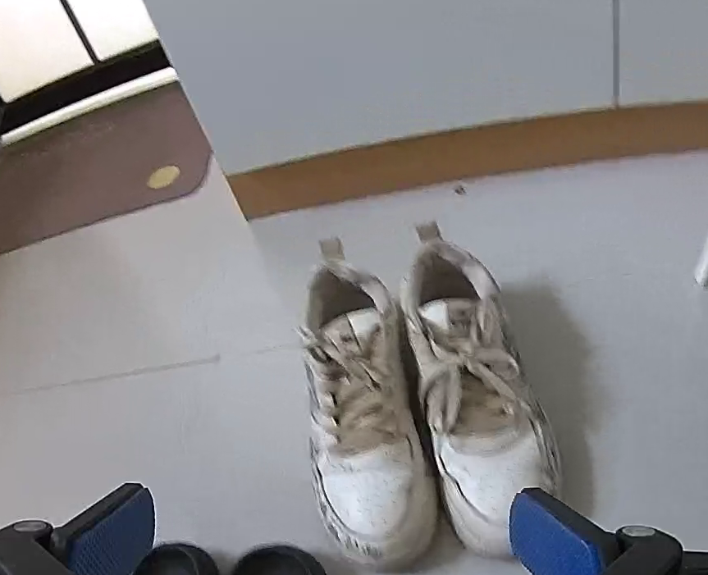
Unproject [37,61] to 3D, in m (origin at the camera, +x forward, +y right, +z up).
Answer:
(1.140, -0.681, 0.510)

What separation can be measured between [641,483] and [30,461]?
67.4cm

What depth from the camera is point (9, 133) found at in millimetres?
1236

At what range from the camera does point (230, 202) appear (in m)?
0.871

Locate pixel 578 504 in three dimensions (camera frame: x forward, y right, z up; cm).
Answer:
(47.9, 19.7, -18.4)

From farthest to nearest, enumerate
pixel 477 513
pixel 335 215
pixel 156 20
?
pixel 335 215 → pixel 156 20 → pixel 477 513

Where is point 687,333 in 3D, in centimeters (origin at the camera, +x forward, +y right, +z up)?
(56.1, 34.4, -4.0)

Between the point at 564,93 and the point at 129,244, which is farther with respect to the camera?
the point at 129,244

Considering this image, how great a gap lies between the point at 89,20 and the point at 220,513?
1.030m

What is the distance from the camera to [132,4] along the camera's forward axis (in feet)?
3.520

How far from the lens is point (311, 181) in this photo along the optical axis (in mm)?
778

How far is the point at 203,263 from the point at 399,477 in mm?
439

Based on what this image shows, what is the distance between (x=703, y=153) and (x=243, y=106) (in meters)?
0.606

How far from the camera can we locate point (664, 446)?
49.1cm

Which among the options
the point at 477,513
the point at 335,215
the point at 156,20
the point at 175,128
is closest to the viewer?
the point at 477,513

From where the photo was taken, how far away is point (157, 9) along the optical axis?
1.897 ft

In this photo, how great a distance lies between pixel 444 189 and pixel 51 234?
657 mm

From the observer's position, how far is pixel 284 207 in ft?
2.667

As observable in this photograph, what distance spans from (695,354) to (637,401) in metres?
0.087

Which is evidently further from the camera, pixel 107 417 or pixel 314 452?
pixel 107 417

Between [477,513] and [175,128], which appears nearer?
[477,513]

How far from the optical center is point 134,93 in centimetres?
120.0

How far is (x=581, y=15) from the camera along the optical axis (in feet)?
1.942
